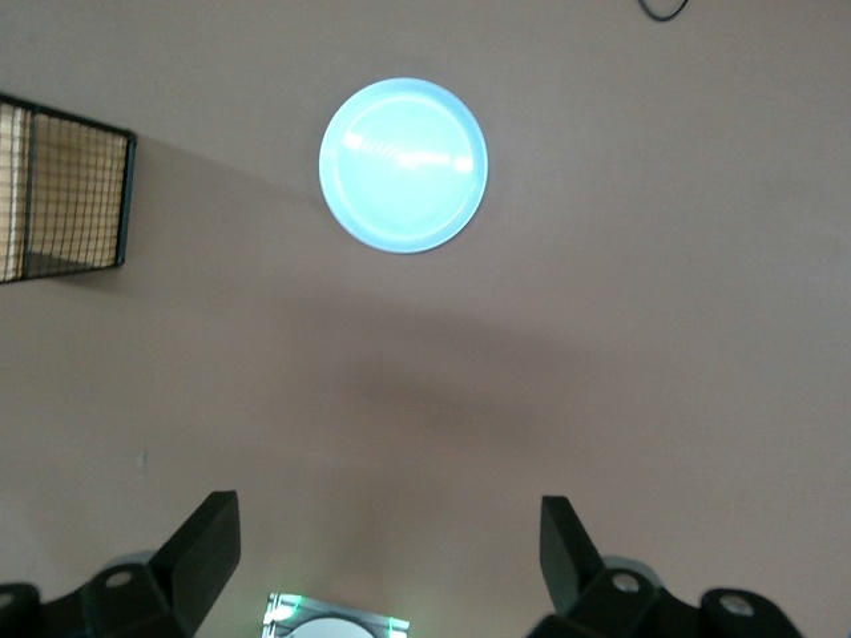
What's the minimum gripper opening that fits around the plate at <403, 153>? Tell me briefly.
About 18.7 cm across.
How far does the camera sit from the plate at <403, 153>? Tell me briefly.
Maybe 57.6 cm.
